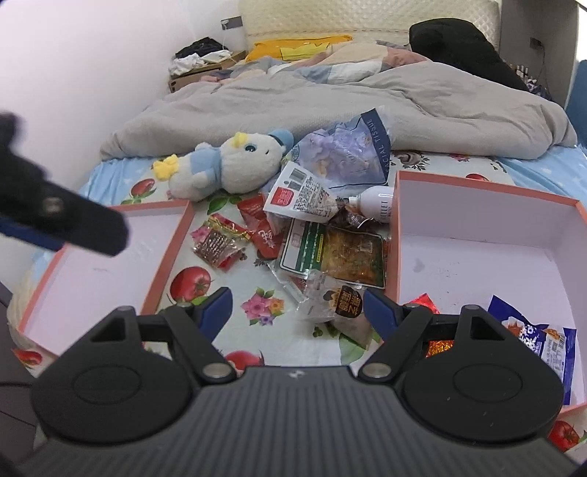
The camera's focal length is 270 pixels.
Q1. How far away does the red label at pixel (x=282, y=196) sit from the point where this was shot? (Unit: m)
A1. 0.375 metres

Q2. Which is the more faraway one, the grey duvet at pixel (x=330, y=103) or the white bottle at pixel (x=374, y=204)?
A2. the grey duvet

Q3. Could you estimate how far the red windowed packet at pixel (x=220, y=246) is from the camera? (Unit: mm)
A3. 419 millimetres

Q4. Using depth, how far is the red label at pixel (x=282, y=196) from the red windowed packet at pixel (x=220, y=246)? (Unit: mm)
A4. 132 millimetres

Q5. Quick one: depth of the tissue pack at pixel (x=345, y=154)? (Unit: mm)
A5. 449 millimetres

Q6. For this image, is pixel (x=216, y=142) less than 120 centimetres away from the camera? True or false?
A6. true

